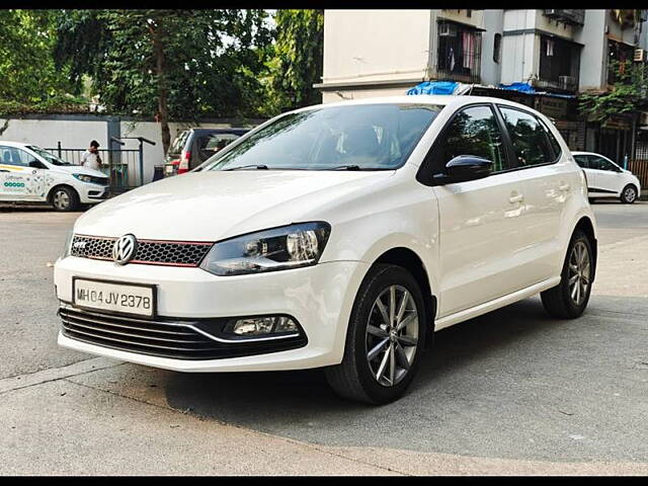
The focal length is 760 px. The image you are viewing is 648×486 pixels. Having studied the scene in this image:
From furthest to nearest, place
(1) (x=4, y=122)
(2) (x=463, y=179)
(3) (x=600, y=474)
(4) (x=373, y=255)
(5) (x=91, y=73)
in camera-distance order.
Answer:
(5) (x=91, y=73)
(1) (x=4, y=122)
(2) (x=463, y=179)
(4) (x=373, y=255)
(3) (x=600, y=474)

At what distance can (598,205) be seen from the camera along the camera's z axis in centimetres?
2323

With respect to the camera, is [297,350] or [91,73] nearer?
[297,350]

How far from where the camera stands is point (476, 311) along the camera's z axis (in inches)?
192

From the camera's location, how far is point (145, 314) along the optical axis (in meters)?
3.68

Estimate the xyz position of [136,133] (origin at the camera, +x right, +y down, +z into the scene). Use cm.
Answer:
(-633, -370, 2566)

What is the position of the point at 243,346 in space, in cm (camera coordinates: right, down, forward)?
(-38, 49, 362)

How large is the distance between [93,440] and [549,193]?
3.74 metres

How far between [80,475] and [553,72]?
105ft

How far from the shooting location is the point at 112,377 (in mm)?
4641

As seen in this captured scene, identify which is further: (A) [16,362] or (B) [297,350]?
(A) [16,362]

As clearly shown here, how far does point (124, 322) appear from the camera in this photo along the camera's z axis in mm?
3801

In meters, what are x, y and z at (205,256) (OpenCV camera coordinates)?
(-0.56, 0.06, 3.61)

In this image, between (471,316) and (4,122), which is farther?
(4,122)

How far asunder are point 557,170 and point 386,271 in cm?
256

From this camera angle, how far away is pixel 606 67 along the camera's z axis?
110 feet

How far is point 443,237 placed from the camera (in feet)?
14.7

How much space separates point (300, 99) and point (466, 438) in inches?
1319

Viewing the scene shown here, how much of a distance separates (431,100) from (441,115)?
13.4 inches

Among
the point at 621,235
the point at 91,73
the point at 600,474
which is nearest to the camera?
the point at 600,474

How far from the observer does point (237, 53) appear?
90.2 ft

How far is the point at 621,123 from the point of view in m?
33.9

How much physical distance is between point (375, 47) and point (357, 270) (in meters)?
26.3
